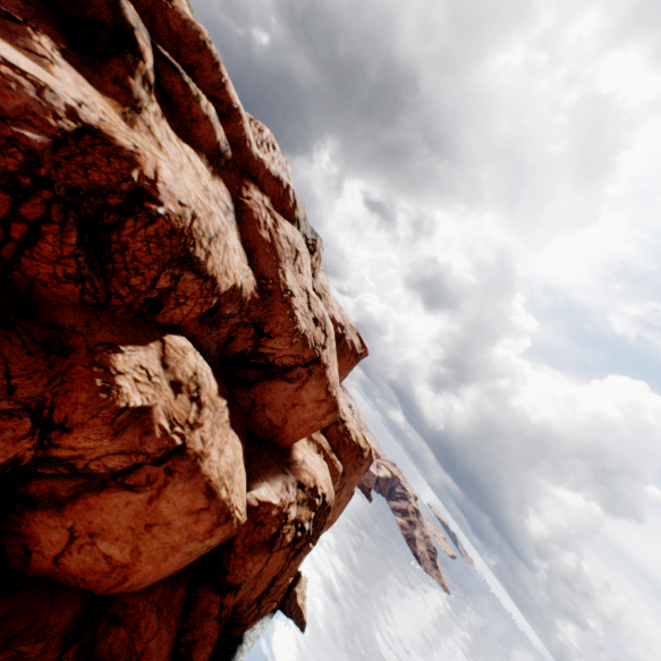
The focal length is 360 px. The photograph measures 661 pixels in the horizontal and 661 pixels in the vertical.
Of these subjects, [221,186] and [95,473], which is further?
[221,186]

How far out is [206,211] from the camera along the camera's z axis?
21754 mm

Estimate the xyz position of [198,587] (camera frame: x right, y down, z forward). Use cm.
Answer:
(-1017, 1966, 2760)

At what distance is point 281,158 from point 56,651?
45.0m

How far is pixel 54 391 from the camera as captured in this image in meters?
16.9

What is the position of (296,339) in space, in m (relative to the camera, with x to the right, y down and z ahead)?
(-3.13, 0.77, 31.90)

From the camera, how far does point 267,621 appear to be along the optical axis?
41161 mm

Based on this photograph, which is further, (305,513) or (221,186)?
(305,513)

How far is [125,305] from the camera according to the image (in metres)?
19.3

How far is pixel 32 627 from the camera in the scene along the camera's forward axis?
59.6 feet

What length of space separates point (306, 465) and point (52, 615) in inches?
856

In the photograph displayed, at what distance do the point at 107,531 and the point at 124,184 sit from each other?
62.3ft

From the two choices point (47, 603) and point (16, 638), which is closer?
point (16, 638)

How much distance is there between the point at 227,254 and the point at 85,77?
12355mm

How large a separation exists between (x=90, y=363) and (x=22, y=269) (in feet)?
17.5

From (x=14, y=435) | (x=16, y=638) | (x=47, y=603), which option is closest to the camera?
(x=14, y=435)

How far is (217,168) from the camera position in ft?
97.4

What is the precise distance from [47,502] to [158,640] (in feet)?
38.6

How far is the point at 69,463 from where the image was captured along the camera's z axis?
57.7 ft

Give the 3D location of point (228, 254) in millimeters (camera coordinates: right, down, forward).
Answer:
(-6961, -5132, 24104)

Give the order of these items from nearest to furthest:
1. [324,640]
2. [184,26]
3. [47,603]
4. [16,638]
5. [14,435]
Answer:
1. [14,435]
2. [16,638]
3. [47,603]
4. [184,26]
5. [324,640]

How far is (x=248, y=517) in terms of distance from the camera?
2783cm

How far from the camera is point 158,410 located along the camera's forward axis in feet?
64.1
